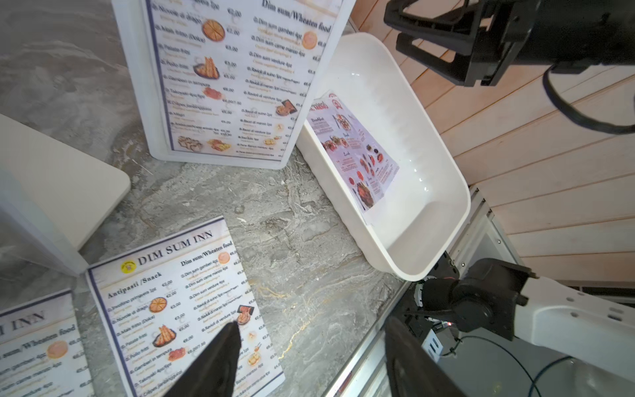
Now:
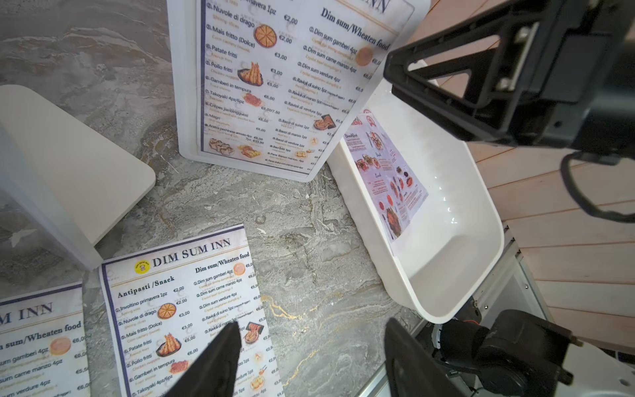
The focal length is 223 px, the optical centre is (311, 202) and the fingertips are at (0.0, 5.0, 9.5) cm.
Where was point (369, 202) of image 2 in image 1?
[339, 179]
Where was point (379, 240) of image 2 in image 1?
[352, 212]
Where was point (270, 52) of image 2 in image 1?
[221, 46]
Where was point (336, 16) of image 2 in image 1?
[276, 5]
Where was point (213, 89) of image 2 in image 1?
[173, 87]
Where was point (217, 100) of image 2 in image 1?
[178, 97]
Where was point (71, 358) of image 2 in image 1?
[70, 359]
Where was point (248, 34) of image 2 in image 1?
[196, 31]
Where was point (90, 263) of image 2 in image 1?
[76, 268]
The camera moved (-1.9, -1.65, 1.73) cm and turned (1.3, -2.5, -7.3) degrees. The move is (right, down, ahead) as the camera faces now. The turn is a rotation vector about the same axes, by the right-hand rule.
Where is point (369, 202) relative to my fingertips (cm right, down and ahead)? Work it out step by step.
In image 1: (339, 179)
Lens distortion: small
Without the rotation = (339, 179) rotated by (-1.3, 2.5, 7.3) degrees = (351, 188)
Parallax in x = 351 - 369 = -18 px
Pixels from centre = 351 - 311 = 40 px
Depth = (focal length * move right - pixels from centre * move ahead) / parallax = (223 * (-1.9) - 40 * 1.73) / (-18) = (-423.7 - 69.2) / (-18) = -492.9 / (-18) = 27.4 cm
Right of the camera = (x - centre x) * depth / focal length = (369 - 311) * 27.4 / 223 = 7.1 cm
Down from the camera = (y - centre y) * depth / focal length = (202 - 202) * 27.4 / 223 = 0.0 cm
From the fingertips = (right, down, depth) - fingertips = (7.1, 0.0, 27.4) - (0.0, 5.0, 9.5) = (7.1, -5.0, 17.9) cm
Would closing now pinch that exact spot? no
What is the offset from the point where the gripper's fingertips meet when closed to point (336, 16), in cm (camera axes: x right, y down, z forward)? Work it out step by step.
In image 1: (276, 5)
Lens distortion: small, but non-square pixels can throw off triangulation
Depth by eye ~ 14.2 cm
Right of the camera ~ 1.6 cm
Down from the camera ~ -11.2 cm
From the fingertips = (right, down, depth) - fingertips = (1.6, -11.2, 14.2) - (0.0, 5.0, 9.5) = (1.6, -16.2, 4.7) cm
Would closing now pinch that exact spot? no
